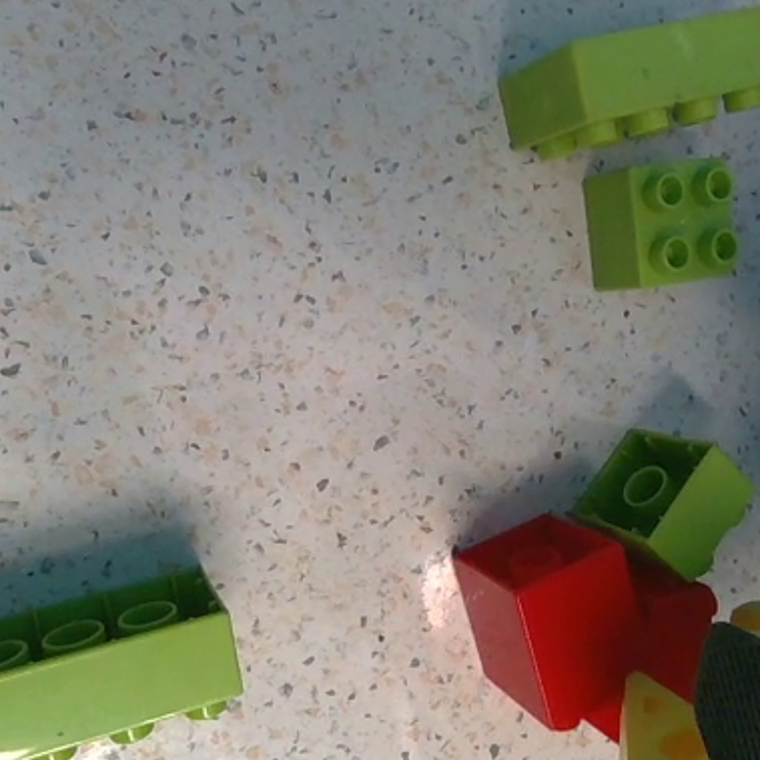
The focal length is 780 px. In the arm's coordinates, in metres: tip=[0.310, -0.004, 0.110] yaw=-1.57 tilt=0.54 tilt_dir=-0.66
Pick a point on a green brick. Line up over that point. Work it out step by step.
Green brick: pixel (610, 87)
Where the gripper would land: (184, 502)
Offset right in the picture ≈ 0.094 m
Offset up in the picture ≈ 0.097 m
Picture right, in the arm's axes = (cos(yaw), sin(yaw)) = (cos(-1.57), sin(-1.57)) = (0.001, -1.000)
Picture up, in the arm's axes = (-sin(yaw), cos(yaw)) = (1.000, 0.001)
Move = offset right × picture right + offset up × picture up = 0.094 × (0.001, -1.000) + 0.097 × (1.000, 0.001) = (0.097, -0.094) m
Goal = tip + move = (0.310, -0.004) + (0.097, -0.094) = (0.407, -0.098) m
Distance to move = √(0.097² + (-0.094)²) = 0.135 m
Lined up to begin with (within 0.02 m)? 0.135 ≥ 0.02, so no
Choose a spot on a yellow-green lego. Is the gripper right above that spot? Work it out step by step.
Yellow-green lego: pixel (660, 221)
Where the gripper would land: (184, 502)
Offset right in the picture ≈ 0.120 m
Offset up in the picture ≈ 0.069 m
Picture right, in the arm's axes = (cos(yaw), sin(yaw)) = (cos(-1.57), sin(-1.57)) = (0.001, -1.000)
Picture up, in the arm's axes = (-sin(yaw), cos(yaw)) = (1.000, 0.001)
Move = offset right × picture right + offset up × picture up = 0.120 × (0.001, -1.000) + 0.069 × (1.000, 0.001) = (0.069, -0.120) m
Goal = tip + move = (0.310, -0.004) + (0.069, -0.120) = (0.379, -0.124) m
Distance to move = √(0.069² + (-0.120)²) = 0.138 m
Lined up (within 0.02 m)? 0.138 ≥ 0.02, so no
